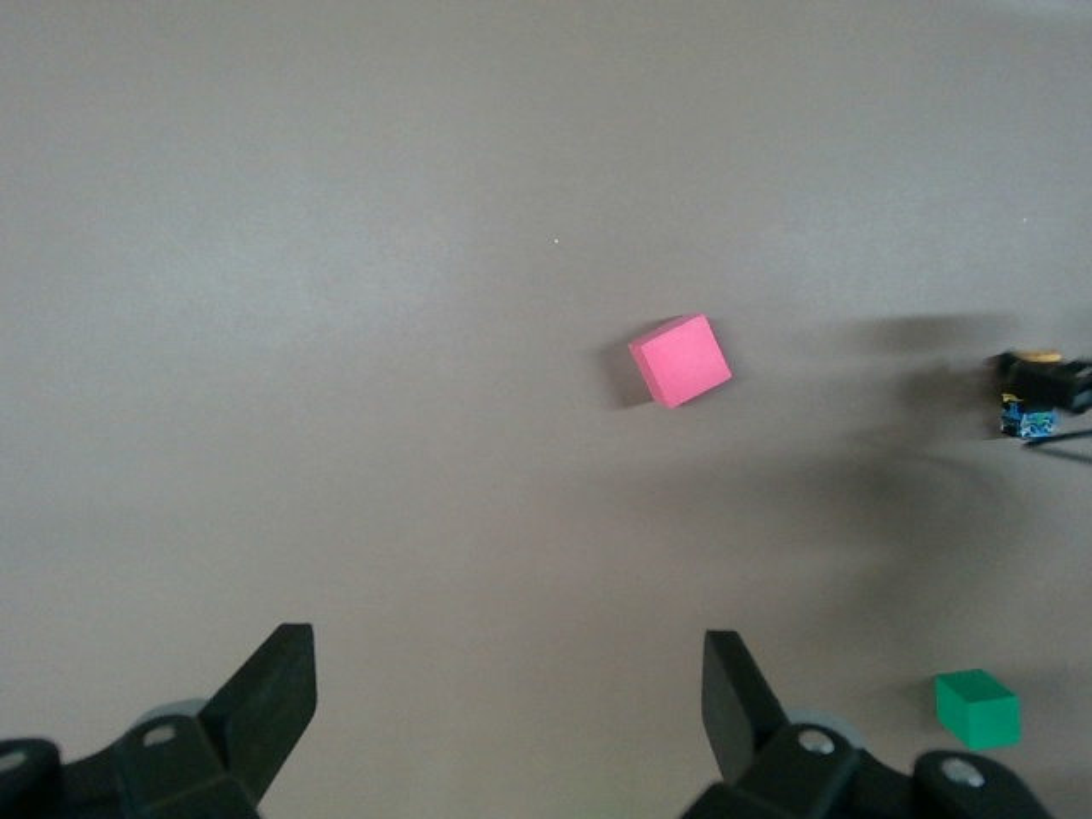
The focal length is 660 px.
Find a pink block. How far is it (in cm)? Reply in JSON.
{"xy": [679, 359], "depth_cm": 54.8}
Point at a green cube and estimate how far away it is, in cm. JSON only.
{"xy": [976, 707], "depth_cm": 61.6}
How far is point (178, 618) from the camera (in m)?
0.620
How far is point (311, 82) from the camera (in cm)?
55.9
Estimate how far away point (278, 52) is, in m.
0.554
